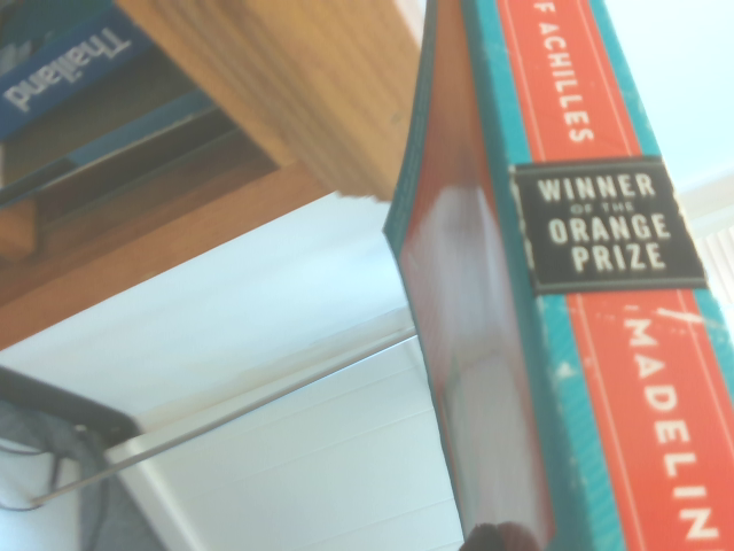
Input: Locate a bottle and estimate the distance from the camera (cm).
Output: Not in this picture.
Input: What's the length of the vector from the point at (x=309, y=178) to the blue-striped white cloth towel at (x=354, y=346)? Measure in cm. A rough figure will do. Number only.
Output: Blue-striped white cloth towel not visible.
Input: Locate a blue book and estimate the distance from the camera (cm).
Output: (x=69, y=70), 41 cm
